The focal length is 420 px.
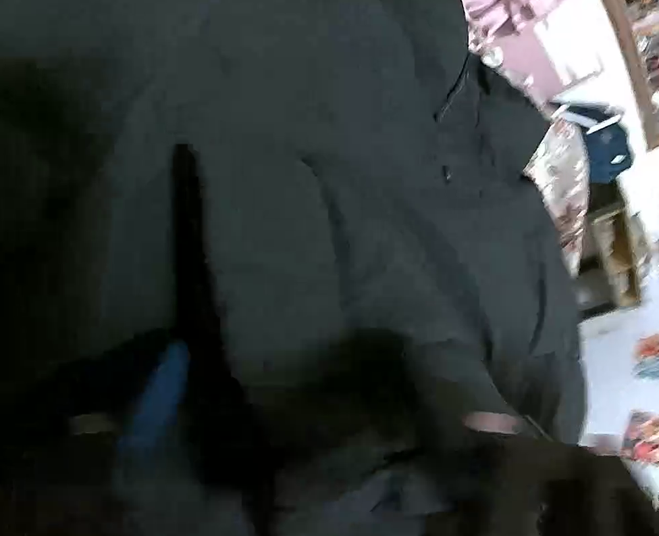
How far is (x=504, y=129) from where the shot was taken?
1.086ft

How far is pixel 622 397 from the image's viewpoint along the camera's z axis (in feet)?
6.201

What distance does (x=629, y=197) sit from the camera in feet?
5.460

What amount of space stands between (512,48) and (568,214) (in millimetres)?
568

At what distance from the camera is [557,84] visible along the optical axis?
3.983ft

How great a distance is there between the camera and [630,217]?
3.975ft

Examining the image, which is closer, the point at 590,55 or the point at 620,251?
the point at 590,55

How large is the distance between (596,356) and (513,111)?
2.375 metres

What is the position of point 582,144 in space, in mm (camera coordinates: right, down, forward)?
(793, -358, 1078)

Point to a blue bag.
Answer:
[599, 143]

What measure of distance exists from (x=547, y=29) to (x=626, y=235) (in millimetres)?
860

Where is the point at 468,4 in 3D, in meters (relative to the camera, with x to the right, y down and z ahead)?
(0.410, -0.719, 0.948)

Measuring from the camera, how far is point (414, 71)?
0.248 m

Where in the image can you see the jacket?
(296, 170)

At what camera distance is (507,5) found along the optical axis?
36.31 inches

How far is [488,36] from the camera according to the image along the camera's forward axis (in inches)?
39.26

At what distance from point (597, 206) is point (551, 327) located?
3.914 ft

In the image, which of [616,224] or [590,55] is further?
[616,224]
